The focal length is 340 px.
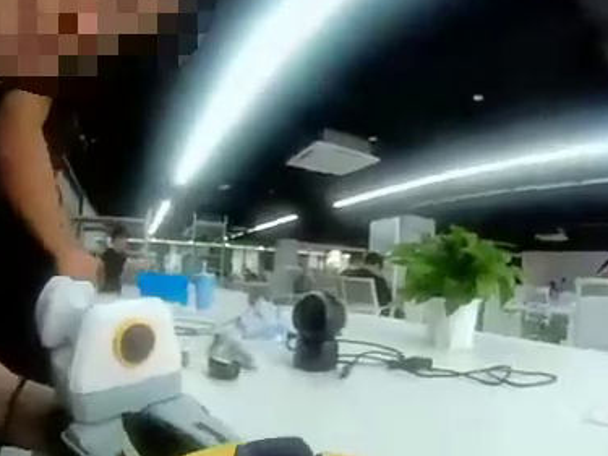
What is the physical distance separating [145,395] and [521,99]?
336.6 centimetres

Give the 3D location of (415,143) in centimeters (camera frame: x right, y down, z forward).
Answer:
(125.2, -98.5, 368.4)

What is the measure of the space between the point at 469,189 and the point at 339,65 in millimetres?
2475

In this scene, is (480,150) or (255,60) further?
(480,150)

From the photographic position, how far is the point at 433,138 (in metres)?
3.496

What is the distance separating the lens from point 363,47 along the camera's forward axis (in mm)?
2414

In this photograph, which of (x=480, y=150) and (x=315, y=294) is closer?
(x=315, y=294)

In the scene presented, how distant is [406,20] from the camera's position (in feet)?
6.722

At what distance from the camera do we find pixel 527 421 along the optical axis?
0.307 meters

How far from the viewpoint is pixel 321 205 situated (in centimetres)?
542.2

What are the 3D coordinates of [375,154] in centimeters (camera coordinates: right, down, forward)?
(84.9, -89.2, 402.2)

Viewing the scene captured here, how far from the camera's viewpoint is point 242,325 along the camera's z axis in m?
0.787

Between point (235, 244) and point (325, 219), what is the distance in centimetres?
145.9

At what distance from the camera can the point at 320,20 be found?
7.147ft

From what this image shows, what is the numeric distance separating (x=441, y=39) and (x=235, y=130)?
97.63 inches

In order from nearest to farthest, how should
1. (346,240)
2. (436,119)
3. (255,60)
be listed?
(255,60) < (436,119) < (346,240)

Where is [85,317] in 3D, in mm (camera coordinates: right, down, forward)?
(-119, 44, 154)

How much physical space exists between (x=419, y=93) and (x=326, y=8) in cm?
123.8

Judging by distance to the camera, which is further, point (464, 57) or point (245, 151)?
point (245, 151)

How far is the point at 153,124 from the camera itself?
11.629 feet

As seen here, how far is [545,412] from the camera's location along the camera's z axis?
0.323 metres

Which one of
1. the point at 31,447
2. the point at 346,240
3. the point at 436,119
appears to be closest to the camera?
the point at 31,447

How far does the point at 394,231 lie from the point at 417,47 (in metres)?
2.591
